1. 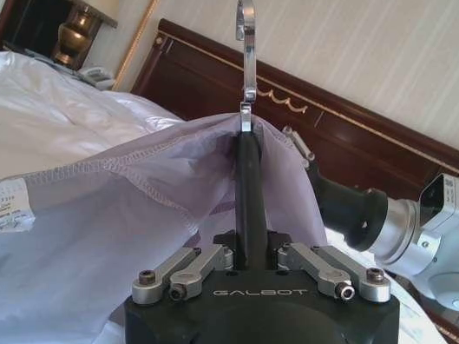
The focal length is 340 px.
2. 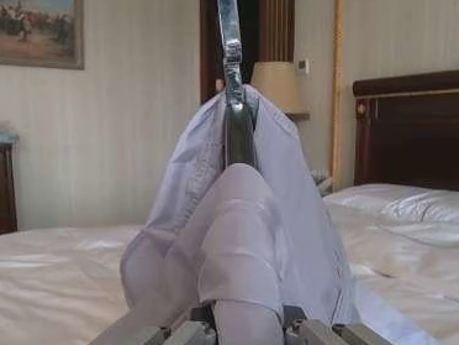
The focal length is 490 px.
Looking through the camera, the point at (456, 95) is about two hundred fourteen centimetres away.
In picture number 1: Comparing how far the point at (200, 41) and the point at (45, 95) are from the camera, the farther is the point at (200, 41).
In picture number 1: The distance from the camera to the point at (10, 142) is sixty-seven centimetres.
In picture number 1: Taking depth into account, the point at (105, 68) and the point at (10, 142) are two hundred one centimetres apart.
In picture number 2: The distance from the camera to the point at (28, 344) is seventy-six centimetres.
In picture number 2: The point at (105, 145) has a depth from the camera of three hundred seventy-three centimetres.
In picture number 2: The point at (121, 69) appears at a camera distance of three hundred seventy-five centimetres.
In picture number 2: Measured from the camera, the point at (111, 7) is three hundred sixty-seven centimetres away.
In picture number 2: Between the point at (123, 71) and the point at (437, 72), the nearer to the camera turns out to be the point at (437, 72).
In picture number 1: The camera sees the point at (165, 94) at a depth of two hundred twenty-two centimetres.
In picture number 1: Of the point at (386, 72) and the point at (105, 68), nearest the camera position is the point at (386, 72).
